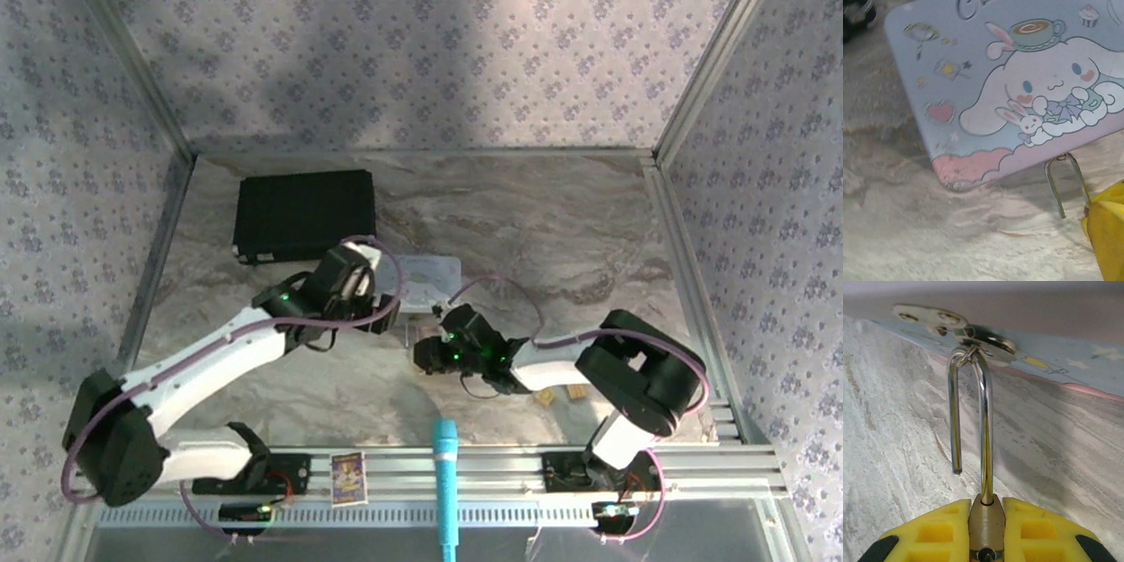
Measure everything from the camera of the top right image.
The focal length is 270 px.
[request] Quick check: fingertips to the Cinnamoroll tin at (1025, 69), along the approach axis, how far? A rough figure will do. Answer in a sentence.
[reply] The approach-axis offset between the TCP and the Cinnamoroll tin at (1025, 69) is 10 centimetres.
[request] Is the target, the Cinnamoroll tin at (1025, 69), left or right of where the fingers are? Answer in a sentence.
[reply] To bring the tool in line with the Cinnamoroll tin at (1025, 69), nudge it right.
